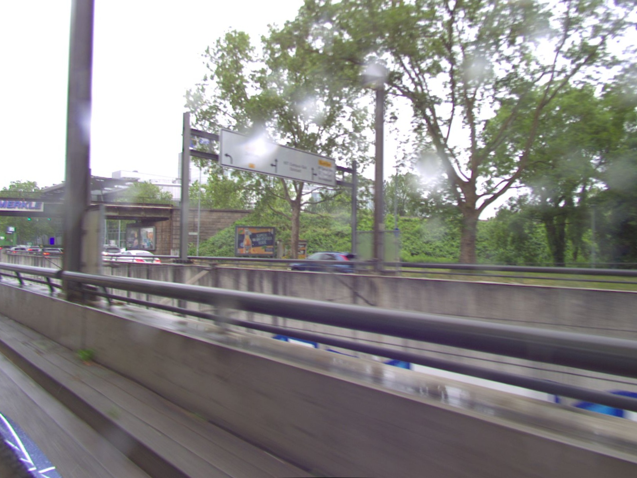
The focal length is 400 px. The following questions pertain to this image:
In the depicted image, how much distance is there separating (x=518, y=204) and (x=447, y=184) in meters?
12.1

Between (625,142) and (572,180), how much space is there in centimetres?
724

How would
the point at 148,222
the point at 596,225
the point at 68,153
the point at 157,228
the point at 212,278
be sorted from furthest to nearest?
the point at 148,222 > the point at 157,228 > the point at 596,225 > the point at 212,278 > the point at 68,153

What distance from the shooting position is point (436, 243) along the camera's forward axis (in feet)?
158

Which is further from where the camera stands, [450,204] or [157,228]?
[157,228]

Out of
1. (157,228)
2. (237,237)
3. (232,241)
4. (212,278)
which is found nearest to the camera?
(212,278)

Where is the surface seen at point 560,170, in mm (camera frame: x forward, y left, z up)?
(30666, -19019, 5255)

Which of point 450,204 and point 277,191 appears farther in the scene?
point 277,191

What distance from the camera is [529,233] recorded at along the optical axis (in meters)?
31.4

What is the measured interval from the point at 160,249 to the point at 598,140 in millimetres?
45368

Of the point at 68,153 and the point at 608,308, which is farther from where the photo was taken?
the point at 608,308

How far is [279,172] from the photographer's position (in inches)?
899

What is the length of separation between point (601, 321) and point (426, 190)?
2073 centimetres

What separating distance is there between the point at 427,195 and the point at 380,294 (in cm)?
1969

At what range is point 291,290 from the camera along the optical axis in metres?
13.7

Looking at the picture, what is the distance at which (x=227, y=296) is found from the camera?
53.3 feet

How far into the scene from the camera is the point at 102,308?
25.1 meters

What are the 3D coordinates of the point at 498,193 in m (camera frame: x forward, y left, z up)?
(22.70, -10.43, 2.55)

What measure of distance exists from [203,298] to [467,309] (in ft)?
38.5

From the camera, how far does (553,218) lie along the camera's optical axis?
110 feet

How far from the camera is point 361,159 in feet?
115

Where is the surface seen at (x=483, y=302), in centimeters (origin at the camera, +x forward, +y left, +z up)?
(925, -387, -146)

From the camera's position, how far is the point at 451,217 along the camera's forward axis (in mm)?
23163
